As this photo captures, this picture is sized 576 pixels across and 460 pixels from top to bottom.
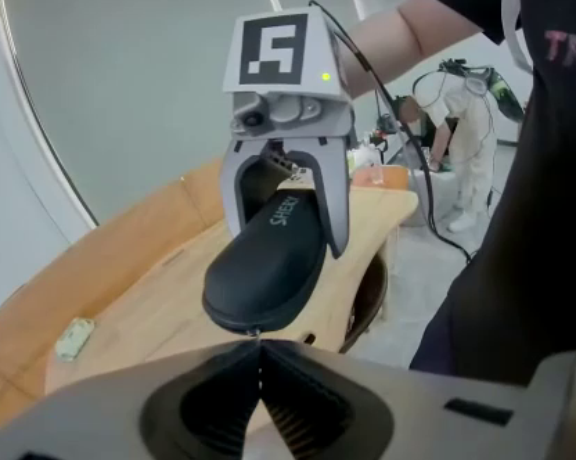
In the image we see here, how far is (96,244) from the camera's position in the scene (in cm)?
57.5

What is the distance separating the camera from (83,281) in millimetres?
540

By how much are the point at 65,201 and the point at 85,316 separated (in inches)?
17.81

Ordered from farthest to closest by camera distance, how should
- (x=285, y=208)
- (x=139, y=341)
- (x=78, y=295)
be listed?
(x=78, y=295) → (x=139, y=341) → (x=285, y=208)

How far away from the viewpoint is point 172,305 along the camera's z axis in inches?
21.35

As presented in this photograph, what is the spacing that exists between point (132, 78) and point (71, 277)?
94.3cm

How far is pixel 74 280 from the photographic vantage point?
513 mm

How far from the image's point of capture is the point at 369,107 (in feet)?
7.90

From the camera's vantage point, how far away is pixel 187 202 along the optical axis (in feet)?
2.79

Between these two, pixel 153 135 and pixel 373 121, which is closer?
pixel 153 135

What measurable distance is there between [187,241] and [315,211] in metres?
0.84

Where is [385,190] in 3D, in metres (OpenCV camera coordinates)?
(0.373, -0.151, 0.774)

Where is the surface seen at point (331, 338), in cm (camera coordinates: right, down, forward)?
(9.0, 21.1, 38.0)

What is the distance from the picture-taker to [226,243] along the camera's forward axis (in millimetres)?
774

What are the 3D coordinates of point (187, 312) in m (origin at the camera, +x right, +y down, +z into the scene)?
(-0.275, 0.231, 0.511)

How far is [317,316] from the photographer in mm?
429

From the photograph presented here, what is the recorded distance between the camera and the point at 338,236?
0.16 metres

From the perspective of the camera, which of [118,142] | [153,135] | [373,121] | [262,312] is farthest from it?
[373,121]

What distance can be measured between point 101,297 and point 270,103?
35.63 inches

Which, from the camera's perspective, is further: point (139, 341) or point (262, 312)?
point (139, 341)

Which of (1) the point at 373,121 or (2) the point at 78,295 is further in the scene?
(1) the point at 373,121

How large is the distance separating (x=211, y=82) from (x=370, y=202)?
3.550 ft

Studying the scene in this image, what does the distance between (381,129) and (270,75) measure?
304.4 cm
